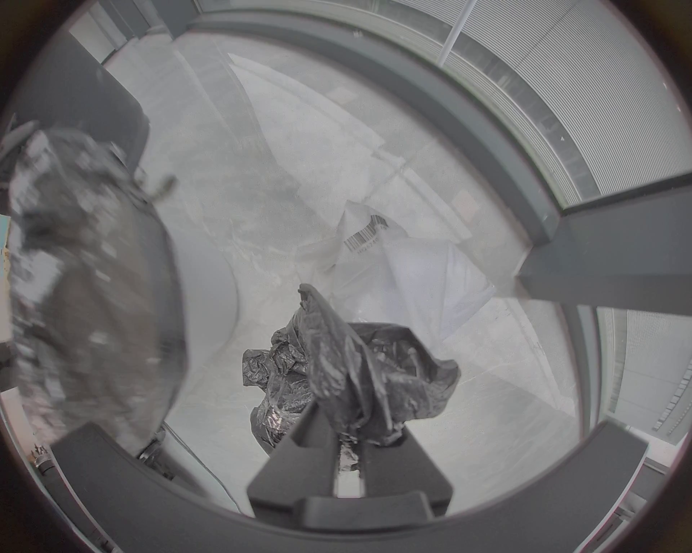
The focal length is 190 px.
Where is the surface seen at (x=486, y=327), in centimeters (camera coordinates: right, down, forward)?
(22.6, 7.9, 25.0)

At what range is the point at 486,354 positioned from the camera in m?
0.252

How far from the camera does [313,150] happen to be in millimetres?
228

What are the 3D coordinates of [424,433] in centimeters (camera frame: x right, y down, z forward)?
(13.8, 27.1, 25.1)

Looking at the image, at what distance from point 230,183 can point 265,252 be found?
12.1 centimetres

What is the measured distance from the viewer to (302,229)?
9.23 inches

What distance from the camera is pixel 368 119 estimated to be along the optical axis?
0.226 meters

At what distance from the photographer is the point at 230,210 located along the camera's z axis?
23.0 centimetres

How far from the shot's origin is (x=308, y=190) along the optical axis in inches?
9.10

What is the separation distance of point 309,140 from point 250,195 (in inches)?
4.50

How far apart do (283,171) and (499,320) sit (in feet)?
1.325

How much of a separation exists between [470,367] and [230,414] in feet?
1.333

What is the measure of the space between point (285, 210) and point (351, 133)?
149 millimetres

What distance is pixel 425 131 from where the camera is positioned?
0.746 ft

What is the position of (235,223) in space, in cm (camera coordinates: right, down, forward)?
(-15.1, -7.6, 23.1)

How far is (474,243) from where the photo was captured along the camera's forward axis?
0.784 ft

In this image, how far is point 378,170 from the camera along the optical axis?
0.232 m

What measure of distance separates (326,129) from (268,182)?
4.55 inches
